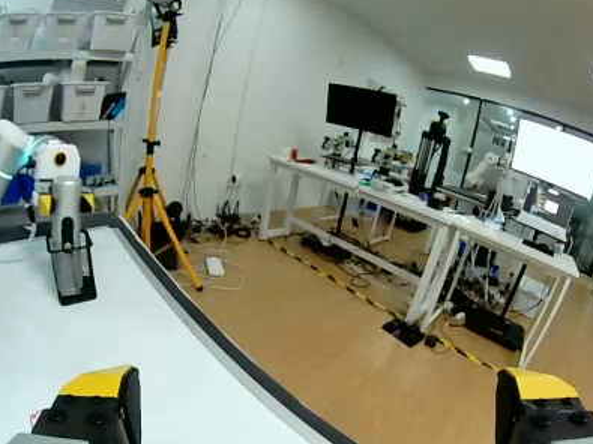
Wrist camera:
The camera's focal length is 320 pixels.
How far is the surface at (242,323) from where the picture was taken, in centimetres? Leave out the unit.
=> 168.4
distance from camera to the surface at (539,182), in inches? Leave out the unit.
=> 62.5
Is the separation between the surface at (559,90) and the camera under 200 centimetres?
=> No.
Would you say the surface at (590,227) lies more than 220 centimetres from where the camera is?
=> Yes.
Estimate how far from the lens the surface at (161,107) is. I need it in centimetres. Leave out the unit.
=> 229.7
